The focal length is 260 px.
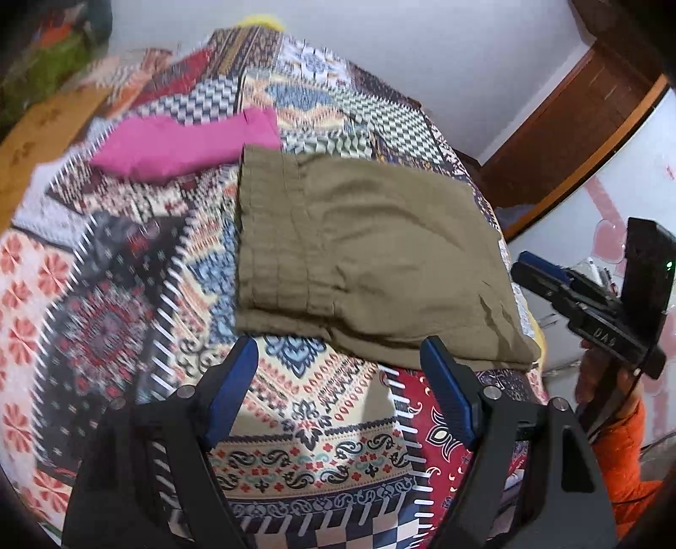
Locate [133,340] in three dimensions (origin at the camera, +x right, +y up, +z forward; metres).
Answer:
(-0.144, -0.048, 0.135)

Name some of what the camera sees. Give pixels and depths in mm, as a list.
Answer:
- folded pink garment [186, 143]: 258 mm

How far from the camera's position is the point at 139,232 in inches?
7.51

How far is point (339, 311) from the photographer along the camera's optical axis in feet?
0.52

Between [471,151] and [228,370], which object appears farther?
[471,151]

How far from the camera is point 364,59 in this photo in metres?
1.15

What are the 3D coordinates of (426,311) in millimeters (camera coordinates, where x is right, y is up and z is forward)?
(64, -29, 183)

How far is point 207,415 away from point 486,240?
0.43 meters

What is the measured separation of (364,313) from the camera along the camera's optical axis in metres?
0.17

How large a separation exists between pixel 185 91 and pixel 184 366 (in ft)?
1.51

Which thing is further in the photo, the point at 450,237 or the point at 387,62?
the point at 387,62

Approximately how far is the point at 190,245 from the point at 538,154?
2386 mm

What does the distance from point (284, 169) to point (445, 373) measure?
20.2 cm

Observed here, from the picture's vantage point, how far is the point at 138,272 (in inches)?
6.91

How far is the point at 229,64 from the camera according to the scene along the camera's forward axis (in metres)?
0.36

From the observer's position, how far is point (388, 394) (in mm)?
144

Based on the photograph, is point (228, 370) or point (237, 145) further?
point (237, 145)

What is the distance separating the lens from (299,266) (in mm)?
169
